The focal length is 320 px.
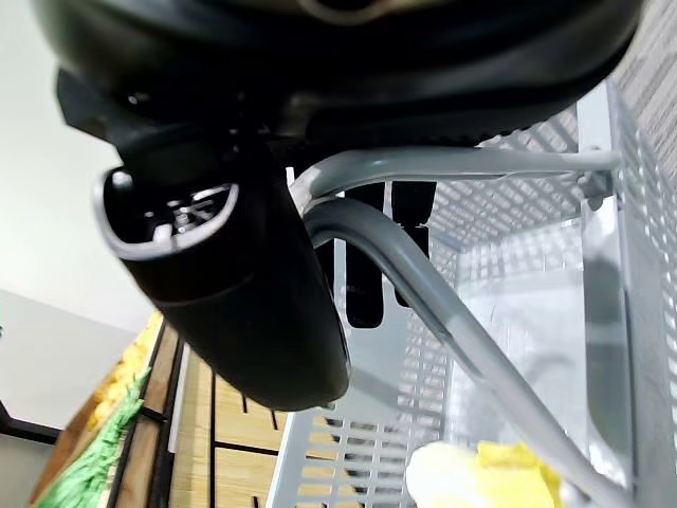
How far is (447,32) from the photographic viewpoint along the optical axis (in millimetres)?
41

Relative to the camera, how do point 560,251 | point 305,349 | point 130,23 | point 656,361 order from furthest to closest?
point 560,251, point 656,361, point 305,349, point 130,23

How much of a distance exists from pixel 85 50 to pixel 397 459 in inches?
14.92

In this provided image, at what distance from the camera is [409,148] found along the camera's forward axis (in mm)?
78

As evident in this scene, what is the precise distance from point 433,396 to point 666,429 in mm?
247

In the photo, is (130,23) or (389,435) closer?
(130,23)

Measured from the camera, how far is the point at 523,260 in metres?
0.326

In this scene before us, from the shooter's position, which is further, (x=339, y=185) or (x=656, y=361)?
(x=656, y=361)

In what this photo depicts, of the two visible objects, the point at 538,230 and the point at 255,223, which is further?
the point at 538,230

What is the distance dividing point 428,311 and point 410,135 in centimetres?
4.6

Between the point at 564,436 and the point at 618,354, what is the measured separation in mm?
61

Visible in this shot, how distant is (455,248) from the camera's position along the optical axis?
0.384 metres

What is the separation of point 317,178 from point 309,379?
4.9 centimetres

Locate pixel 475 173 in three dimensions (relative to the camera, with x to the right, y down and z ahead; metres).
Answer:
(0.040, -0.026, 0.092)

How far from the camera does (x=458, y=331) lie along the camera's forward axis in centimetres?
8.4

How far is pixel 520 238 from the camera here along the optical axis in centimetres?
33.7

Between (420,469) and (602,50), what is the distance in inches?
12.84

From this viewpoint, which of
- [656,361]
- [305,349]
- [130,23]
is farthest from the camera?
[656,361]

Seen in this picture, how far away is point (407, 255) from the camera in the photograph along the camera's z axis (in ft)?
0.262

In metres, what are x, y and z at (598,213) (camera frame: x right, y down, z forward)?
(0.133, -0.026, 0.163)

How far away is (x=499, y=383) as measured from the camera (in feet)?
0.291

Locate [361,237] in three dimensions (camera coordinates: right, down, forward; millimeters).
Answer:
(6, -7, 80)

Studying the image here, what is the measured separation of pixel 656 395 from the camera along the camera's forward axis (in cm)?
13.5
